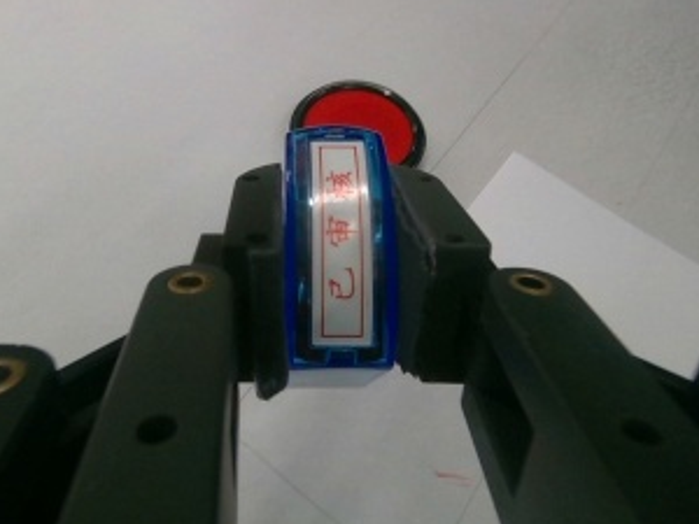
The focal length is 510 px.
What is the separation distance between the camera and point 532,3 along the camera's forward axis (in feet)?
1.114

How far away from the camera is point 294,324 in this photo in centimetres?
10.2

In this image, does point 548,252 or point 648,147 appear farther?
point 648,147

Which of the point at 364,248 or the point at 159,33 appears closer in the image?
the point at 364,248

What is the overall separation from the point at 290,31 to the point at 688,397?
28.6 centimetres

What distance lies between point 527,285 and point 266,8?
284 millimetres

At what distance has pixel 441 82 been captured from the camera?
294mm

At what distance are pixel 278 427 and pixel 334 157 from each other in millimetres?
123

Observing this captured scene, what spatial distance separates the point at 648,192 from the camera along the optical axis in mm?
277

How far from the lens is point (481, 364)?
0.086 m

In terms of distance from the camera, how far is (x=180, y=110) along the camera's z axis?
0.260 meters

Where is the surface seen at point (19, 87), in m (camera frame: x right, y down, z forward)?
(-0.178, -0.095, 0.252)

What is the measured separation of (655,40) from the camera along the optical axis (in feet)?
1.106

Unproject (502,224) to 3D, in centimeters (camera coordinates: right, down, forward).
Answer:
(7.3, -1.8, 25.4)

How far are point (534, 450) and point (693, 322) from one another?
0.221m

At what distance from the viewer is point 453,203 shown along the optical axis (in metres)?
0.103

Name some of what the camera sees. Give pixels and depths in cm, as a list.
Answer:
- stamp (336, 257): 10.2 cm

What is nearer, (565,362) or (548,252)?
(565,362)
